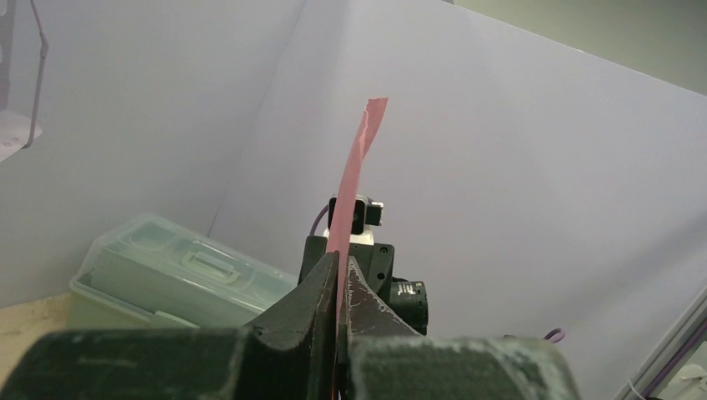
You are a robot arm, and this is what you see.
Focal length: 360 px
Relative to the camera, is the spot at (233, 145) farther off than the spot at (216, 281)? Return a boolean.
true
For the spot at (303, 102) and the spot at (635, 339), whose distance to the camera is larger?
spot at (303, 102)
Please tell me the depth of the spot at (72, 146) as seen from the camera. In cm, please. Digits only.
64.3
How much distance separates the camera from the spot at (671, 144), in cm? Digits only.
65.2
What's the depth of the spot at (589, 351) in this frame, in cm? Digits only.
72.2
